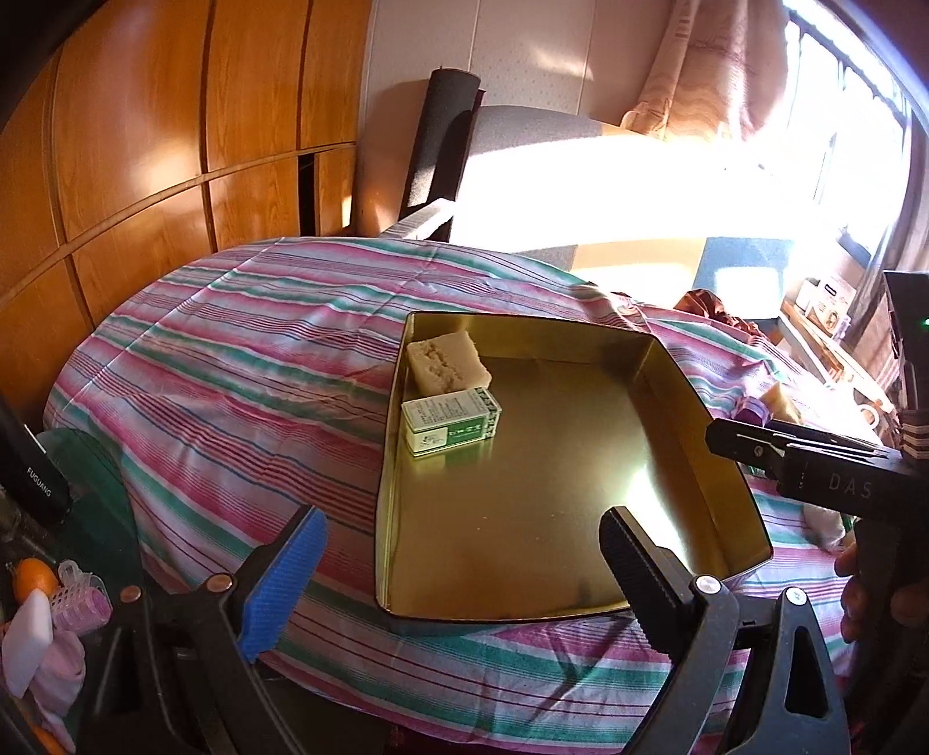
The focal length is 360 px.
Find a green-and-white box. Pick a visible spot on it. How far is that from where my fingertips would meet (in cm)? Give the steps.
Where the fingertips would meet: pixel (461, 499), depth ~ 13.1 cm
Green-and-white box: pixel (446, 420), depth ~ 26.4 cm
Ahead = object depth - fingertip depth = 26.4 - 13.1 = 13.3 cm
Right of the fingertips ~ -1.1 cm
Down from the fingertips ~ -2.4 cm
Total distance = sqrt(ahead**2 + right**2 + down**2) = sqrt(13.3**2 + (-1.1)**2 + (-2.4)**2) = 13.6 cm
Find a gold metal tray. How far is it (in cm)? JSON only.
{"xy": [485, 528], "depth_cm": 23.8}
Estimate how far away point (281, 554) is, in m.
0.079
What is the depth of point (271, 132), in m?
0.659
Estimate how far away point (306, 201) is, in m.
0.950
